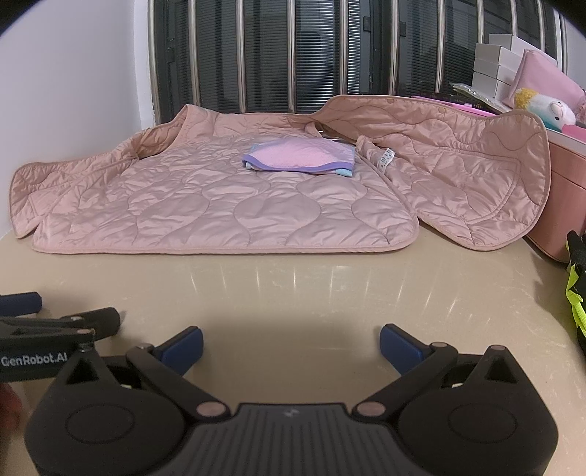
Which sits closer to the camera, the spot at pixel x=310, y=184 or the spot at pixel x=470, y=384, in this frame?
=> spot at pixel x=470, y=384
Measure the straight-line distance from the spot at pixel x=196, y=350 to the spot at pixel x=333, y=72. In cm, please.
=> 78.3
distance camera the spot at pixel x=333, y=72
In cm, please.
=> 62.2
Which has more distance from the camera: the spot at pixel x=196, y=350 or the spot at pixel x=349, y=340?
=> spot at pixel x=349, y=340
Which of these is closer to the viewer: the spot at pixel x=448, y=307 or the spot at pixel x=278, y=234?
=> spot at pixel x=448, y=307
